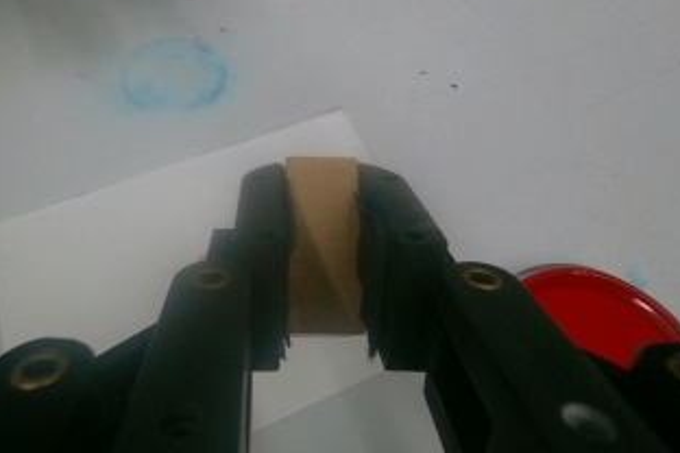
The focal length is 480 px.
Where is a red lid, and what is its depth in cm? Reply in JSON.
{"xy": [598, 312], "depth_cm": 16.1}
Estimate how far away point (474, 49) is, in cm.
23.7
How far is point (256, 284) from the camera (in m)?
0.079
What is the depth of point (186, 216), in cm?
18.6
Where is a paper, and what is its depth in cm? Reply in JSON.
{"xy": [136, 247], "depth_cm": 17.9}
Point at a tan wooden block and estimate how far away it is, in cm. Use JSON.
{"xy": [323, 247], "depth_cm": 9.7}
